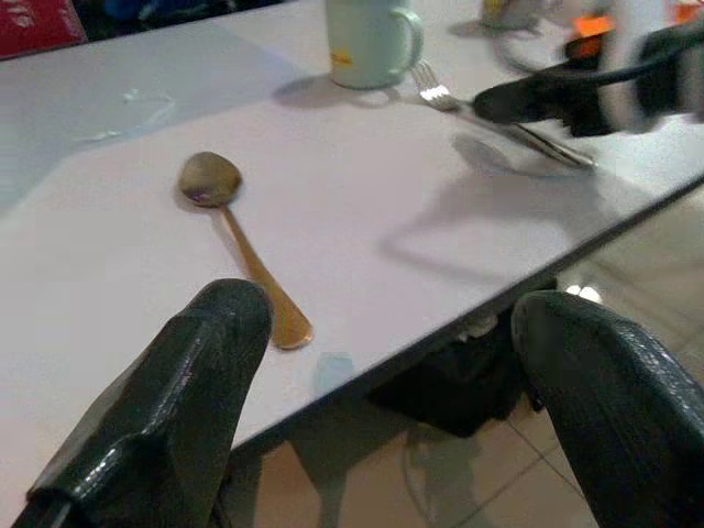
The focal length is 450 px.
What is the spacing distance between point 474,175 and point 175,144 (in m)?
0.242

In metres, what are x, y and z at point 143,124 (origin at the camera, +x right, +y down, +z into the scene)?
(-0.193, -0.126, 0.405)

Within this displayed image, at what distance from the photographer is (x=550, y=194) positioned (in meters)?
0.288

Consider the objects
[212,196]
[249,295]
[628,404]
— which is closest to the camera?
[628,404]

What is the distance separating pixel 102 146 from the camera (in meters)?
0.377

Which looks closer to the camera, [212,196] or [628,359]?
[628,359]

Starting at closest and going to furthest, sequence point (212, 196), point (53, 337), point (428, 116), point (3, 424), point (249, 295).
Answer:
point (249, 295) → point (3, 424) → point (53, 337) → point (212, 196) → point (428, 116)

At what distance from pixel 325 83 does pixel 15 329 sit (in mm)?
334

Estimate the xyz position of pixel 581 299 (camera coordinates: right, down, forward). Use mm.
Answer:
(45, 7, 88)

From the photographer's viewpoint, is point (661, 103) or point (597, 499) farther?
point (661, 103)

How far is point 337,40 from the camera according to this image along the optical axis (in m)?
0.407

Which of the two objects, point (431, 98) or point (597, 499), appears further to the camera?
point (431, 98)

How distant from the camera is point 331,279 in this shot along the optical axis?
0.797 ft

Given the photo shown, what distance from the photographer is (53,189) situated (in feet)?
1.093

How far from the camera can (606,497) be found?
6.8cm

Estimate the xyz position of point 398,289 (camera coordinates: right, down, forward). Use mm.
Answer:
(23, 14, 237)

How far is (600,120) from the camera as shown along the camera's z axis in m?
0.264

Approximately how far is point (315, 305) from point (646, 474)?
7.13 inches

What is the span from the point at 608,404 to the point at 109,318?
0.233 metres

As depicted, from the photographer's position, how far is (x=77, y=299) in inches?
9.59

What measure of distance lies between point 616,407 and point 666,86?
23.2 cm

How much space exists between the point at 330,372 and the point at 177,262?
0.389 ft

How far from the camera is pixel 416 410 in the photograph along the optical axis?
86.9cm
